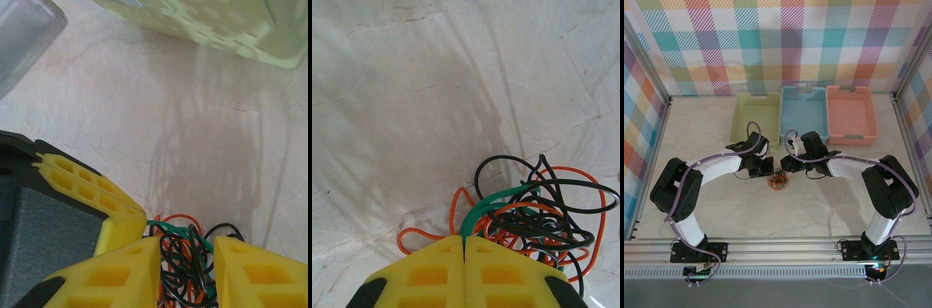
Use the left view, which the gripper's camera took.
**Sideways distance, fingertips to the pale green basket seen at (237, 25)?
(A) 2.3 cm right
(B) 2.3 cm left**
A

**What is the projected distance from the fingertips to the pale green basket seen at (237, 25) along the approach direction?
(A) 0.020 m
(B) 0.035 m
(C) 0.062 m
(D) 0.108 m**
C

